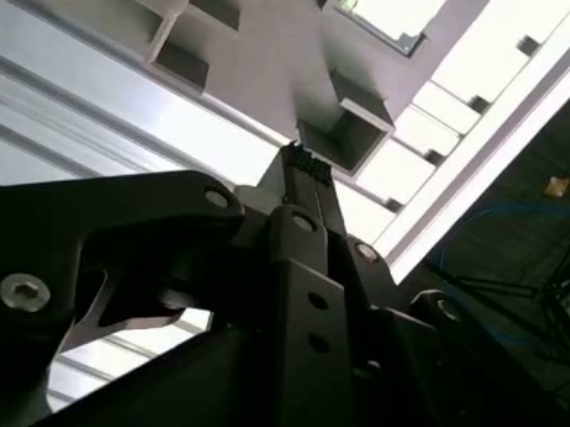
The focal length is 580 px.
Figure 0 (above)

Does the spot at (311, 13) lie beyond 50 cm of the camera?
No.
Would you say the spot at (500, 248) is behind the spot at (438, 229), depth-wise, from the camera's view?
Yes.
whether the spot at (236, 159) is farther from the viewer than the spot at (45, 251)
Yes.
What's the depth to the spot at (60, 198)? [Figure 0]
The spot at (60, 198) sits about 9.4 cm away.
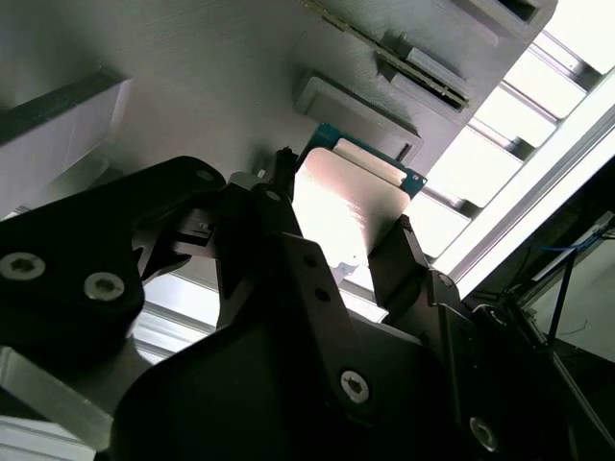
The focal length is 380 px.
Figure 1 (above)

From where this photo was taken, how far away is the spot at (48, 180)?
13.4 cm.
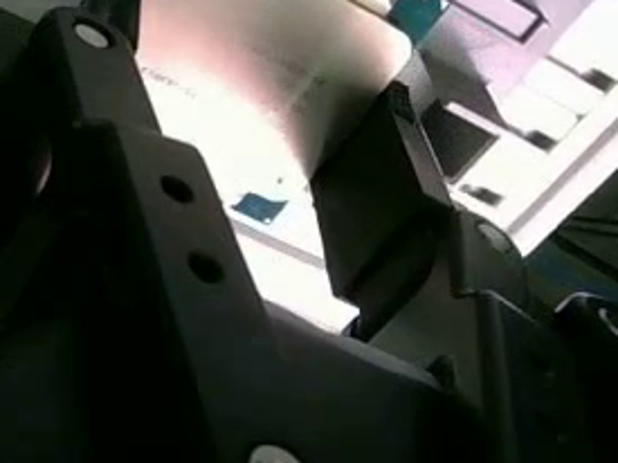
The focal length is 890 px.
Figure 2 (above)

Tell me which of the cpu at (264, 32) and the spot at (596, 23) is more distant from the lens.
The spot at (596, 23), it's more distant.
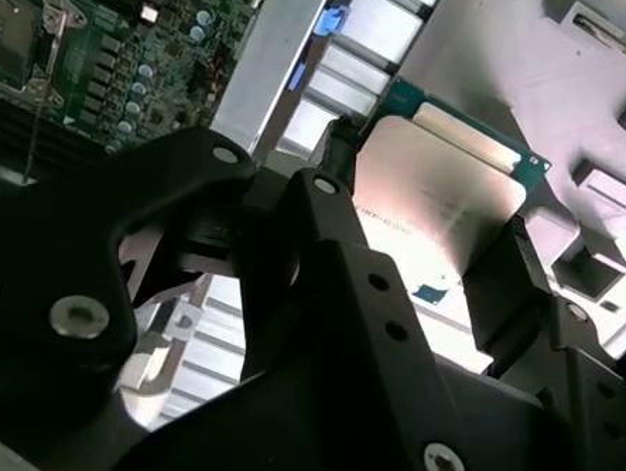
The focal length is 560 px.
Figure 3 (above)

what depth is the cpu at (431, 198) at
Estimated at 14.8 cm.
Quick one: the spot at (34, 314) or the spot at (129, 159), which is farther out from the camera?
the spot at (129, 159)
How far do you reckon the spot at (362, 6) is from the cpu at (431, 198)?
approx 21.9 cm
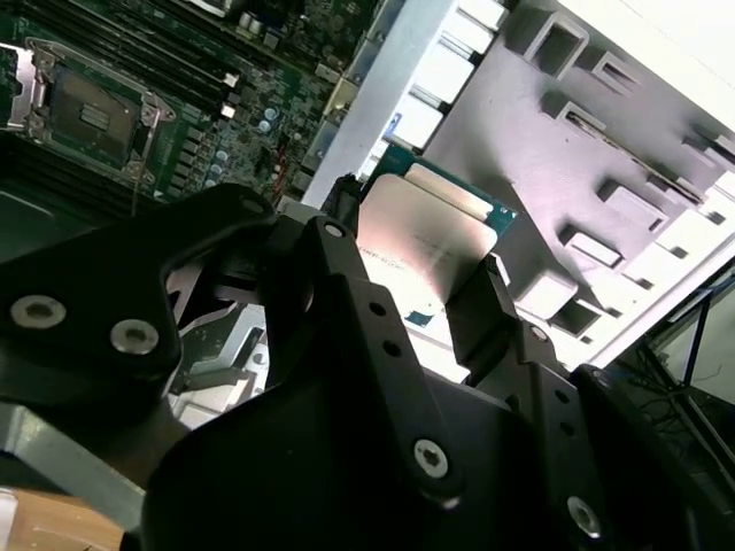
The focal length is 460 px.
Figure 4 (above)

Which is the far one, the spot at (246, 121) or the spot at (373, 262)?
The spot at (246, 121), by depth.
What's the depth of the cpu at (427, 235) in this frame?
That's 14.9 cm.
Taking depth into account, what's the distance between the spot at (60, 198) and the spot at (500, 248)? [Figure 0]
Looks like 143.2 cm.
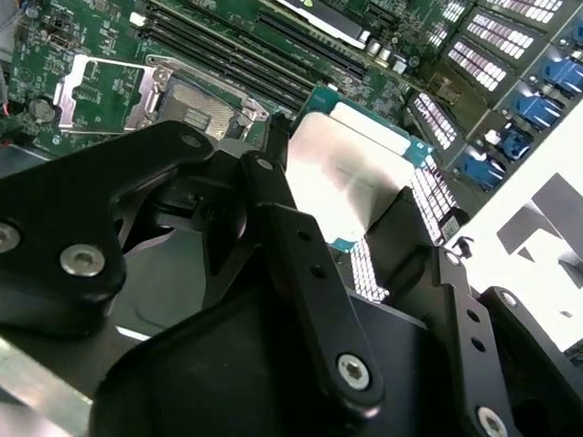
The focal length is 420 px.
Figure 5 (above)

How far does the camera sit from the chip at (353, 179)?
It's 14.7 cm away.
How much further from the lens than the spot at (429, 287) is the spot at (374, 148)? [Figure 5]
That's about 3.3 cm.
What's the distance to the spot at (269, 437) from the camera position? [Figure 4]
Around 6.6 cm.
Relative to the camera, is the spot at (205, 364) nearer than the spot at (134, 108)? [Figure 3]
No.
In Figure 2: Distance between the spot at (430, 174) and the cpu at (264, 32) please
That's roughly 3.6 cm.
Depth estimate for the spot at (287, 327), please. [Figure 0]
Its depth is about 8.7 cm.
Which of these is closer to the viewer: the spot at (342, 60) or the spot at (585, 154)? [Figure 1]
The spot at (342, 60) is closer.
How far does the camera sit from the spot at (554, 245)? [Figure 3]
About 24.0 cm from the camera.
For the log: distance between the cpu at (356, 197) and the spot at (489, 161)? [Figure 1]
Somewhere around 8.6 cm.
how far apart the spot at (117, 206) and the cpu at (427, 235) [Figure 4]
That's roughly 30.8 cm.
